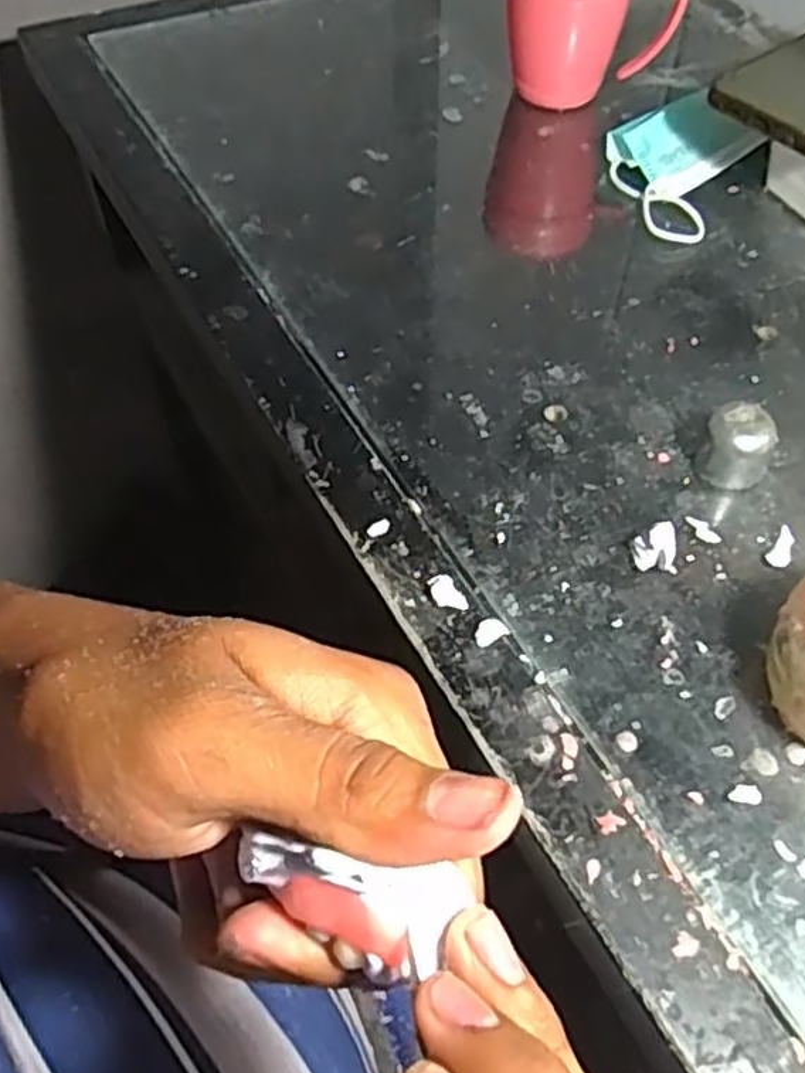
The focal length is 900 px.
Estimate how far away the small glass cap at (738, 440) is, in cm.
39.7
